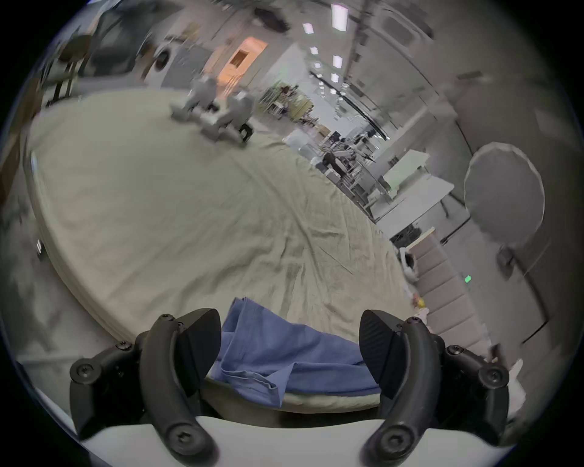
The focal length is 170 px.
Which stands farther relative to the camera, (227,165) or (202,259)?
(227,165)

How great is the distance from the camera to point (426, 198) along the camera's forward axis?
2531mm

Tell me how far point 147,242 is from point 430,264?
4.948 feet

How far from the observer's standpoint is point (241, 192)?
0.37 meters

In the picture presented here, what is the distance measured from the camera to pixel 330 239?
0.53 metres

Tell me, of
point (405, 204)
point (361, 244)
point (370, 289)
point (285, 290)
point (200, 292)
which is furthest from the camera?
point (405, 204)

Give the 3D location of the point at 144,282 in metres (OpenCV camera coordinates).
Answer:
(-0.167, 0.055, 0.143)

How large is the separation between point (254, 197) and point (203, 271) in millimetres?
232

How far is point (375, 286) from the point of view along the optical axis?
0.56m

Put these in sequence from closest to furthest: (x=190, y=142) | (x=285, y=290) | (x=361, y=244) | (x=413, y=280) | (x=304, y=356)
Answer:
(x=304, y=356)
(x=285, y=290)
(x=190, y=142)
(x=361, y=244)
(x=413, y=280)

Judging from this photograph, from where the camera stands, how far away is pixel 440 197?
7.161 feet

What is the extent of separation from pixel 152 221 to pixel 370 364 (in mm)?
286

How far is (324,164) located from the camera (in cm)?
399.5

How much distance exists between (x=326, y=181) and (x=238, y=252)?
84.7 cm

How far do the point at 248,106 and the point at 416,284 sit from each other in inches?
57.00

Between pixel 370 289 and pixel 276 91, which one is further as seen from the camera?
pixel 276 91

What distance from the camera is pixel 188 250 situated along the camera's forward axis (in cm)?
20.9

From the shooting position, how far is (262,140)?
0.71m

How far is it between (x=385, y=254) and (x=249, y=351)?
953mm

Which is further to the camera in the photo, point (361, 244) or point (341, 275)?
point (361, 244)

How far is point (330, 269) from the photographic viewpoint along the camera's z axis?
0.43 metres

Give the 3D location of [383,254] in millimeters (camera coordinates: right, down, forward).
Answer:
(517, 112, 886)

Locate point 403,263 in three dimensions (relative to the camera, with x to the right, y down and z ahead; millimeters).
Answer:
(787, 205, 1047)
